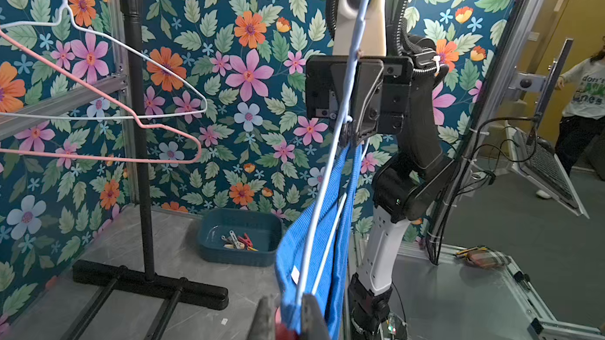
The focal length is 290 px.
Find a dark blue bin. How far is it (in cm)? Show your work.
Position in the image: (224, 219)
Opposite edges: (236, 264), (242, 210)
Size in the image = sqrt((242 - 236)^2 + (264 - 210)^2) = 54 px
Physical size ≈ 17.4 cm
Distance = focal length * physical size / size in the image = 290 * 17.4 / 54 = 93.4 cm
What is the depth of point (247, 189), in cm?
103.3
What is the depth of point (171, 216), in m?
1.002
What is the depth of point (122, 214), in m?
0.966
